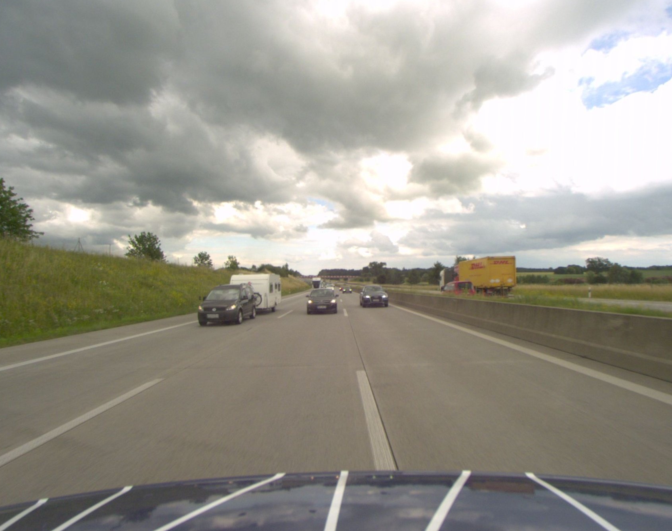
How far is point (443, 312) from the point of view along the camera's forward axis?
16.6 metres

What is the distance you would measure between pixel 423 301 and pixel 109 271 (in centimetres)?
2555

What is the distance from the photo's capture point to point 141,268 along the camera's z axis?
3855 centimetres

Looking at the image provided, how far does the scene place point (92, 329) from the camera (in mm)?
15271

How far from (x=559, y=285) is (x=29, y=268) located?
2065 inches

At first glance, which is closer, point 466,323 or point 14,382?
point 14,382

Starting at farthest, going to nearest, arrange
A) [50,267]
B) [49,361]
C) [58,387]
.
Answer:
1. [50,267]
2. [49,361]
3. [58,387]

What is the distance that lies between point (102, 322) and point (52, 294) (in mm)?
3700

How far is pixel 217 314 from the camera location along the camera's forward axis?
1500cm

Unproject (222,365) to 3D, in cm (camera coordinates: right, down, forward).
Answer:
(-244, 220, 777)

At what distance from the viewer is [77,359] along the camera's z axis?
30.0 feet

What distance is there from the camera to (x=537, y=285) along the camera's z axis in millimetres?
48256

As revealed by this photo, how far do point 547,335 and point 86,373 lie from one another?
10131mm

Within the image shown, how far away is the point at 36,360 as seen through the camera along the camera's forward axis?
30.1 ft

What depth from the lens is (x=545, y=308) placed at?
30.4 ft

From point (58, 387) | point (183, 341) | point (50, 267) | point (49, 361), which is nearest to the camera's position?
point (58, 387)

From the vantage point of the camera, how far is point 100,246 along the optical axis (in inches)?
1380

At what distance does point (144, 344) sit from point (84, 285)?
1633cm

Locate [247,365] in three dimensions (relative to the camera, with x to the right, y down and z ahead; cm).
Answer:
(-189, 217, 770)

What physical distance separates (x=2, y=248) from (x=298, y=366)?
1011 inches

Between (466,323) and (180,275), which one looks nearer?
(466,323)

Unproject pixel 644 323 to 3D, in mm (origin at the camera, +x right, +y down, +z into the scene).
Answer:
(5266, 996, 5940)

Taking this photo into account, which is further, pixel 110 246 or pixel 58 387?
pixel 110 246
